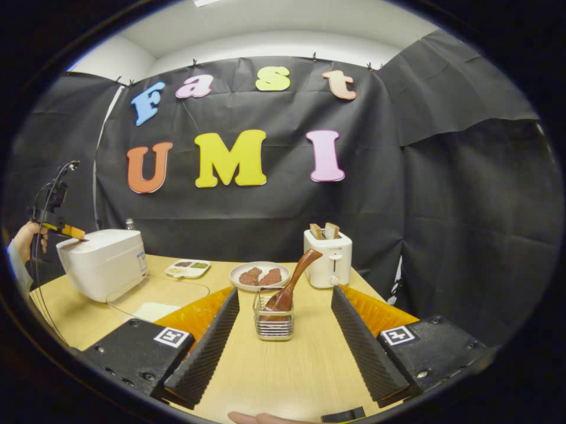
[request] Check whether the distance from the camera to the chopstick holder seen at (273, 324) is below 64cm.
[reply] yes
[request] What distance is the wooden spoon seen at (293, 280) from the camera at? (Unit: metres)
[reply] 0.349
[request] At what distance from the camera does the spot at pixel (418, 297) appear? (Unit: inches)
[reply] 28.3
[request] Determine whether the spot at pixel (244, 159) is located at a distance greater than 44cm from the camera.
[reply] yes
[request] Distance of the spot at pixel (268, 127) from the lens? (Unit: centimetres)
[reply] 87.9
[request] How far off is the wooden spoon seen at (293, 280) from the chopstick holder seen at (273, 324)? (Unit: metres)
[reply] 0.108
